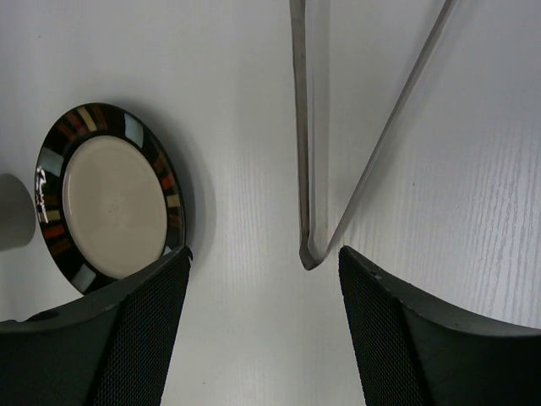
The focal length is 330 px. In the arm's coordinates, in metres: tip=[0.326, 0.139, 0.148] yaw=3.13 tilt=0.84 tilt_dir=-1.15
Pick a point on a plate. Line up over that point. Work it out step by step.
Plate: pixel (51, 144)
Spot straight below the gripper: (333, 211)
Error right in the picture ≈ -0.316 m
Error up in the picture ≈ 0.057 m
Picture right, in the arm's axes = (cos(yaw), sin(yaw)) = (cos(3.13), sin(3.13)) = (-1.000, 0.012)
Picture up, in the arm's axes = (-sin(yaw), cos(yaw)) = (-0.012, -1.000)
Move = error right × picture right + error up × picture up = -0.316 × (-1.000, 0.012) + 0.057 × (-0.012, -1.000) = (0.315, -0.061) m
Goal = tip + move = (0.326, 0.139) + (0.315, -0.061) = (0.641, 0.078) m
Distance to move = √(0.315² + (-0.061)²) = 0.321 m
Lined up before moving (within 0.02 m)? 0.321 ≥ 0.02, so no
